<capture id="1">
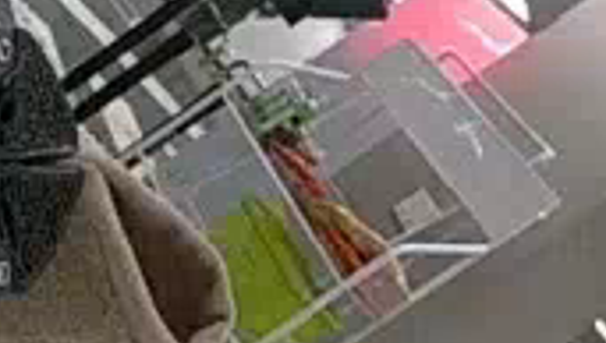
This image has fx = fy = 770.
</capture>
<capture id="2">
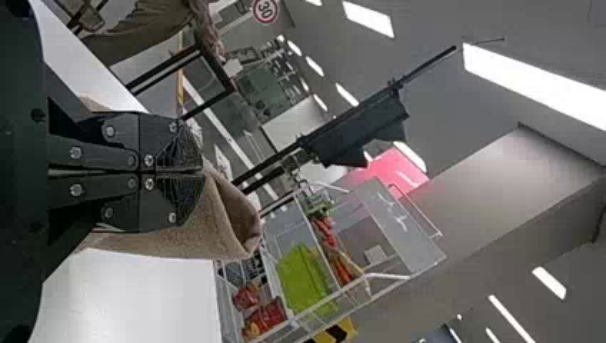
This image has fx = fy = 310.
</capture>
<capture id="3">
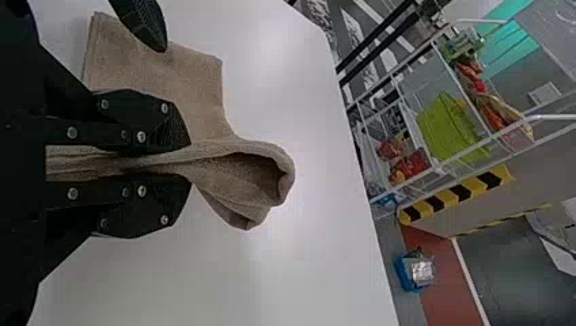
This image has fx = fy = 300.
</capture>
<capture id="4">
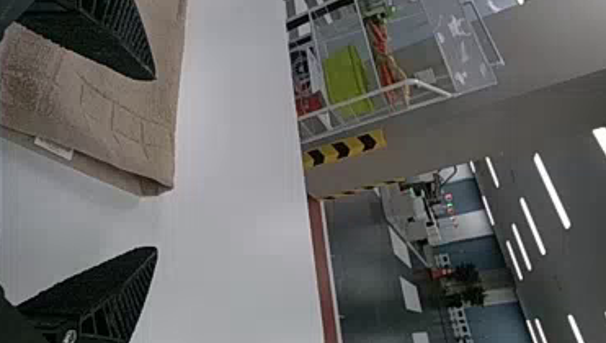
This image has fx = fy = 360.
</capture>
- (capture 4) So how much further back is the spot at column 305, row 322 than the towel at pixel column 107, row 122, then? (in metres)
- 0.26 metres more distance.
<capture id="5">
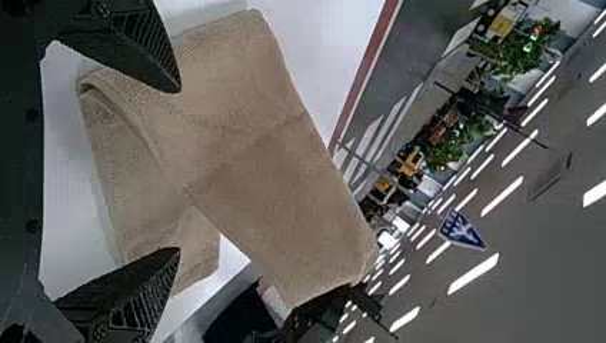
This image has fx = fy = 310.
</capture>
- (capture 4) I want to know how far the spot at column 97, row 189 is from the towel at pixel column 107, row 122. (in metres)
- Best guess: 0.06 metres.
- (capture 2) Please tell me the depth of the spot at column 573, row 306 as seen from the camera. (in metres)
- Around 3.25 metres.
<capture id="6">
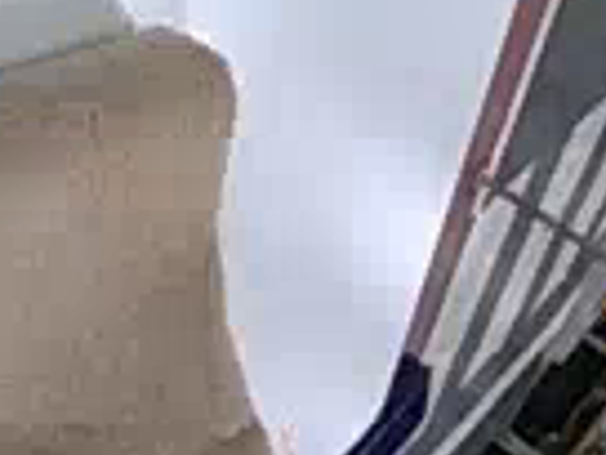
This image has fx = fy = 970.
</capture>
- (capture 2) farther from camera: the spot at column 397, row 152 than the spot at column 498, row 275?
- Yes.
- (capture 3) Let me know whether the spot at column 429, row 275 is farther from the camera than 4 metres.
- No.
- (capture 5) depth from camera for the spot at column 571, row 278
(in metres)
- I'd say 3.00 metres.
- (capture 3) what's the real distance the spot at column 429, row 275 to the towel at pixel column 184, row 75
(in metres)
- About 1.99 metres.
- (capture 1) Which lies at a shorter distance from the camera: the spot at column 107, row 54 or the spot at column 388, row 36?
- The spot at column 107, row 54, I think.
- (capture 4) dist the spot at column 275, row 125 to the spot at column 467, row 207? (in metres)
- The distance is about 11.97 metres.
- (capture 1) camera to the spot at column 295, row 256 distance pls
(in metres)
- It's 1.81 metres away.
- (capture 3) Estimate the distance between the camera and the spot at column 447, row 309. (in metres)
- 2.18 metres or so.
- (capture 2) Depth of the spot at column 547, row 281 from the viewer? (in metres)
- Approximately 3.36 metres.
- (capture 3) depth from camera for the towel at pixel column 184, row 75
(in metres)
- Roughly 0.42 metres from the viewpoint.
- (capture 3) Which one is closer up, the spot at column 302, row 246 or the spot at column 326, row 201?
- The spot at column 302, row 246, I think.
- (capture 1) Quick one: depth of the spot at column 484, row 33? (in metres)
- I'd say 2.94 metres.
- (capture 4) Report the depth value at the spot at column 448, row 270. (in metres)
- Roughly 11.81 metres.
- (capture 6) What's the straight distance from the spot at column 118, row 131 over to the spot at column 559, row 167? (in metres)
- My estimate is 4.83 metres.
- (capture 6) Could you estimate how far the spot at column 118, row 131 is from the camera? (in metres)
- That's 0.33 metres.
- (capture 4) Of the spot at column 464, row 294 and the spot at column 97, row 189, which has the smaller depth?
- The spot at column 97, row 189 is the nearer one.
